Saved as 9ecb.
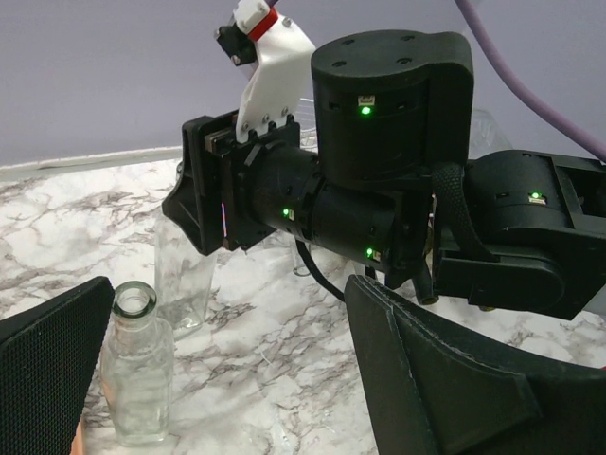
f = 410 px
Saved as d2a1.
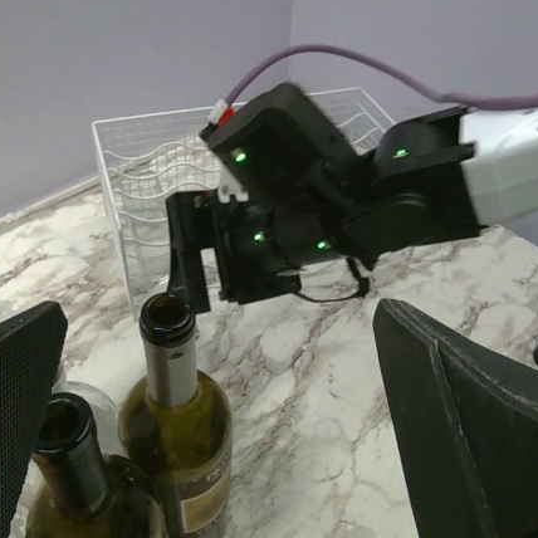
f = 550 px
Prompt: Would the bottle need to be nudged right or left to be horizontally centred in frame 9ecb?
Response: right

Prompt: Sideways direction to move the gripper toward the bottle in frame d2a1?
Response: left

